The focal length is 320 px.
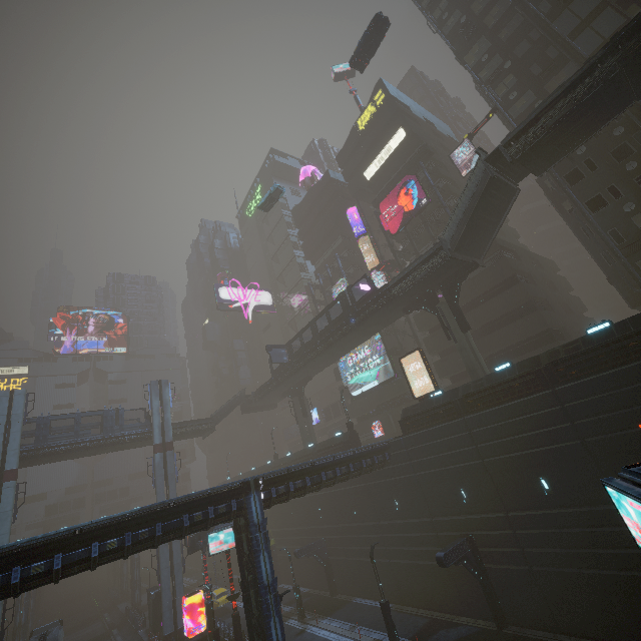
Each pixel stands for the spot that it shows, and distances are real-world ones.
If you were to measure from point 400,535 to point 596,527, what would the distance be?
14.2 meters

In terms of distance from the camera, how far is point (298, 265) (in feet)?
228

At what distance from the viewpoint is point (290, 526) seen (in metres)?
39.6

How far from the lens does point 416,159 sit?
39.0m

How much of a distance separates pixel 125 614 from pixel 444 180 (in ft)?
242

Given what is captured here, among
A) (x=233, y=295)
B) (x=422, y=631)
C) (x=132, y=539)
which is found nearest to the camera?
(x=132, y=539)

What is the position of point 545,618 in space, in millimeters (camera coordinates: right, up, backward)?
(12836, -17010, -18297)

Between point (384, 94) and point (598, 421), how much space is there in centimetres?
4591

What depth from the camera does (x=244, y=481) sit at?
1980 centimetres

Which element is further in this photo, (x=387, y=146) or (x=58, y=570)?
(x=387, y=146)

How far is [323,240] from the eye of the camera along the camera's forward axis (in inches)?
2143

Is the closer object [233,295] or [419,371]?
[419,371]

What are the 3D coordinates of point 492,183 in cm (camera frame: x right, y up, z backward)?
(1238, 985, -2309)

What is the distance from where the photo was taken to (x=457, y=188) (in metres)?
38.3

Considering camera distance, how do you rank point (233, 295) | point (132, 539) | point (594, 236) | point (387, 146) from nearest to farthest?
point (132, 539) < point (594, 236) < point (387, 146) < point (233, 295)

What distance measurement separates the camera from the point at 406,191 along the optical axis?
3838 cm

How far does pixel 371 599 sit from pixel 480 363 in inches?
915

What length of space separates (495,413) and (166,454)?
119 ft

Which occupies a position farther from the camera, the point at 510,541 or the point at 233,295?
the point at 233,295

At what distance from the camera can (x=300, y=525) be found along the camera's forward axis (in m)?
37.9

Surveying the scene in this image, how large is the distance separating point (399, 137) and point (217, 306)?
45.9 m

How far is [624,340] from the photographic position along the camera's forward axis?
16.4 metres

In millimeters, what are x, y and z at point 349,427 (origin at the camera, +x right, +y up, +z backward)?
(3162, -11815, -35500)
